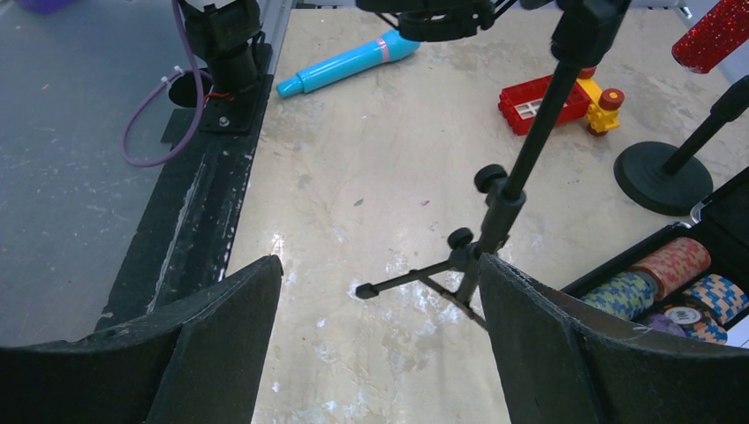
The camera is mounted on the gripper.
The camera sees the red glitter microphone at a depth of 31.9 cm.
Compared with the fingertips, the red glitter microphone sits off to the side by 28.6 cm to the right.
